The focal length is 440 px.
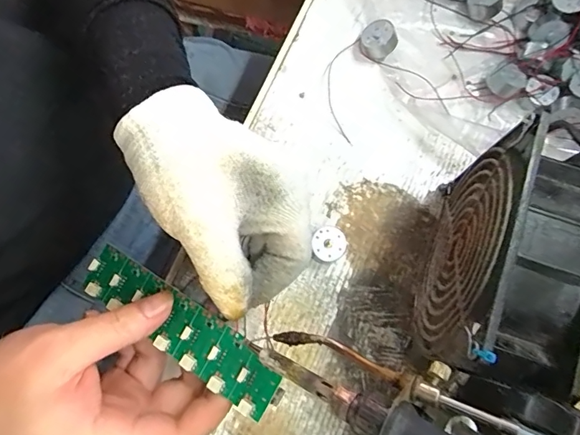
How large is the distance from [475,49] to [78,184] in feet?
1.11

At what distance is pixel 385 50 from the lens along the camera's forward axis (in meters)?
0.32

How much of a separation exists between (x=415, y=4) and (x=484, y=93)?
0.09 m

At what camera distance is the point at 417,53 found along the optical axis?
33.4 cm

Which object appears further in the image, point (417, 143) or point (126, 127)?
point (417, 143)

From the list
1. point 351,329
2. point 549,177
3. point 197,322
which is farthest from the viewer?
point 351,329

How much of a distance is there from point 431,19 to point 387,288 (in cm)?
20.7

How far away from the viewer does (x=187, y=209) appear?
20.4cm

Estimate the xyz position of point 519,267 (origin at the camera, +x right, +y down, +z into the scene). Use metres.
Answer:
(0.095, 0.020, 0.185)

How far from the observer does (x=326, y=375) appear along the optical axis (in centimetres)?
28.8

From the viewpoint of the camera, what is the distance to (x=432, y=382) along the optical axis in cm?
17.6

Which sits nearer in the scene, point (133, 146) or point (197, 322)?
point (133, 146)

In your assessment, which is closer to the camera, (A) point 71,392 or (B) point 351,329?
(A) point 71,392

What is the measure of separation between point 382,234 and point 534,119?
0.13m

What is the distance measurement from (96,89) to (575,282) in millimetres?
332

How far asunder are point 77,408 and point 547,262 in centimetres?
22.0

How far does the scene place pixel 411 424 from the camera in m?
0.16

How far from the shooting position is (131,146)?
21.6 centimetres

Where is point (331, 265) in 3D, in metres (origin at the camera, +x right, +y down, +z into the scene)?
(0.028, 0.033, 0.302)

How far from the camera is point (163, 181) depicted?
206 millimetres

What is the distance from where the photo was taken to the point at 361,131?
0.32m

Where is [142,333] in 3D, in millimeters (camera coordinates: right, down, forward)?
(-78, 62, 232)

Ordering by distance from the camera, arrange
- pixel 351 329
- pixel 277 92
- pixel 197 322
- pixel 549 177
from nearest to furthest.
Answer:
pixel 549 177 < pixel 197 322 < pixel 351 329 < pixel 277 92
